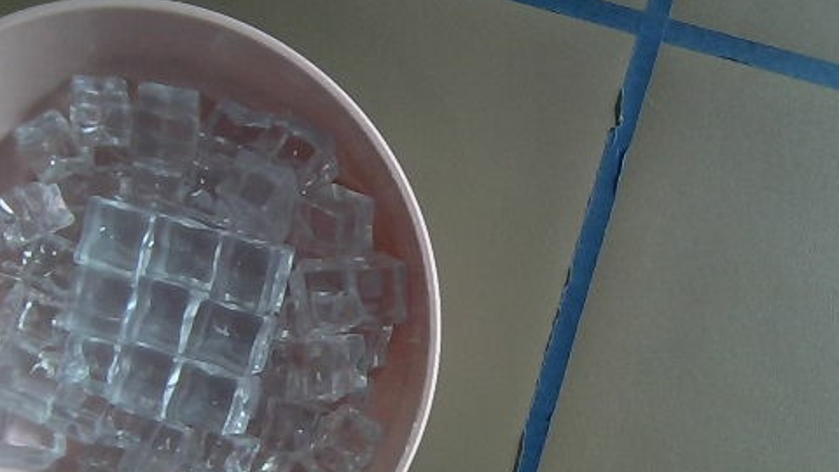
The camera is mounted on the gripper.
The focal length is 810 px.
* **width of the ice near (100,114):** 2cm.
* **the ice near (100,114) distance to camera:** 29cm.
